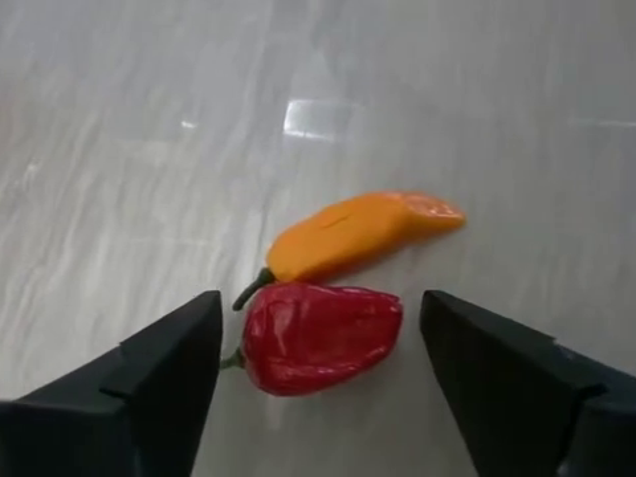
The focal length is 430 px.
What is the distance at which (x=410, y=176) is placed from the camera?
127mm

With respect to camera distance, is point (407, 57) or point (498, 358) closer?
point (498, 358)

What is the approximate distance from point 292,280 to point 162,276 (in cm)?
4.1

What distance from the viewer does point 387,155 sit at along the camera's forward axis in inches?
5.08

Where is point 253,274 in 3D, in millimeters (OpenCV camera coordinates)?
(-18, 10, 120)

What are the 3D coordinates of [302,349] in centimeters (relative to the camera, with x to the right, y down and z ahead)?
(-0.4, 2.4, 9.5)

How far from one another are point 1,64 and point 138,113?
0.058 meters

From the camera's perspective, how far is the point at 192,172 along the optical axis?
13.0 cm

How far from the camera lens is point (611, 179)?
12.5 centimetres

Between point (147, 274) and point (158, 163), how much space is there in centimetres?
3.5

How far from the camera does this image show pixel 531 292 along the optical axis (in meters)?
0.117

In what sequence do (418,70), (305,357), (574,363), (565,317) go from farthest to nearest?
(418,70) → (565,317) → (305,357) → (574,363)

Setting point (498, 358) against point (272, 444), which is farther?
point (272, 444)

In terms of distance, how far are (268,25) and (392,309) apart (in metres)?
0.103

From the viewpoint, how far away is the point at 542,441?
6.7cm

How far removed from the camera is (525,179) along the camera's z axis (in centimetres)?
12.6

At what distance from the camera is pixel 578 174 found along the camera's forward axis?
0.126m
